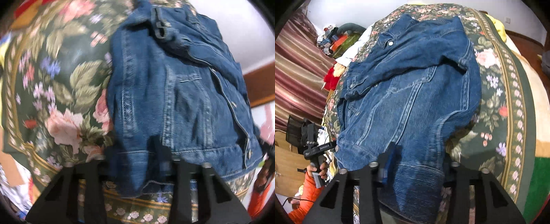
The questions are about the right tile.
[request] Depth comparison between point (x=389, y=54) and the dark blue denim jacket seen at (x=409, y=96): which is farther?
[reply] point (x=389, y=54)
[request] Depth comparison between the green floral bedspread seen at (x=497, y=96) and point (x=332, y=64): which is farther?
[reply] point (x=332, y=64)
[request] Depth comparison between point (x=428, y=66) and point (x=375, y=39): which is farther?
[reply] point (x=375, y=39)
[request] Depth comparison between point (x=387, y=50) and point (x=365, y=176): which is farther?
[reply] point (x=387, y=50)
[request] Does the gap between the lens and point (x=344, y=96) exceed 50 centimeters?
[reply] no
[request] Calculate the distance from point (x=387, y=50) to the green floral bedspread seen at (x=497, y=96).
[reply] 37.4 centimeters
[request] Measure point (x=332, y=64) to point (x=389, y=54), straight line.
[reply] 177.4 centimeters
